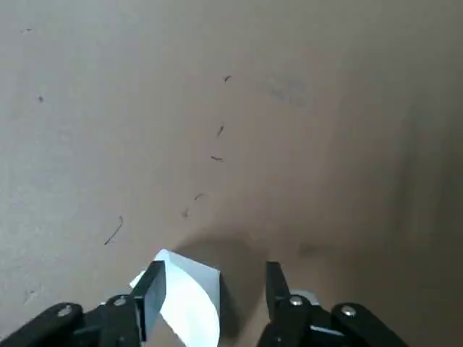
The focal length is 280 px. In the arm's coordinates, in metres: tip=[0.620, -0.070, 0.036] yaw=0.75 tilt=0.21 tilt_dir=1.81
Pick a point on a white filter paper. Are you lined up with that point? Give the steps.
White filter paper: at (190, 296)
Spot straight below the gripper: (214, 259)
Gap right in the picture ≈ -0.015 m
Gap up in the picture ≈ -0.015 m
Picture right, in the arm's axes = (cos(yaw), sin(yaw)) = (cos(0.75), sin(0.75)) = (0.732, 0.682)
Picture up, in the arm's axes = (-sin(yaw), cos(yaw)) = (-0.682, 0.732)
Move = gap right × picture right + gap up × picture up = -0.015 × (0.732, 0.682) + (-0.015) × (-0.682, 0.732) = (-0.001, -0.021) m
Goal = tip + move = (0.620, -0.070) + (-0.001, -0.021) = (0.619, -0.091) m
Distance to move = √((-0.001)² + (-0.021)²) = 0.021 m
Lined up (within 0.02 m)? 0.021 ≥ 0.02, so no
